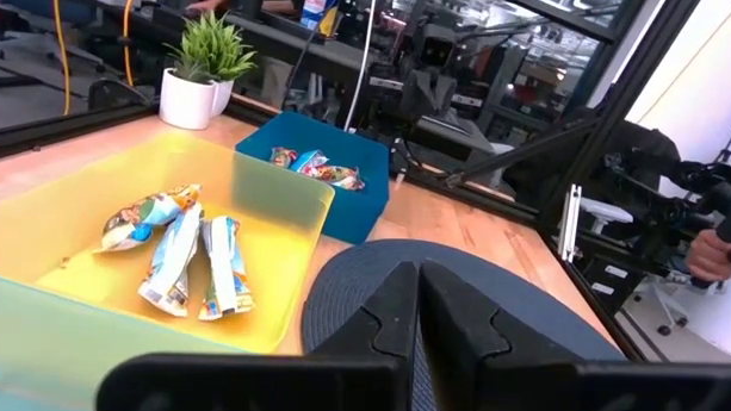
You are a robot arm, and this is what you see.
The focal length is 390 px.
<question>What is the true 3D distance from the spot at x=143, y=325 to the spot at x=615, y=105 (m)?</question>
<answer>0.762</answer>
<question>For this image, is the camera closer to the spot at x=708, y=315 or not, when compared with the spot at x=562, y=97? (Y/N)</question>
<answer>Y</answer>
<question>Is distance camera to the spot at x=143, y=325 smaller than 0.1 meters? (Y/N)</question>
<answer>N</answer>
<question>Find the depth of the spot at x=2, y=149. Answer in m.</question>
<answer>0.379</answer>
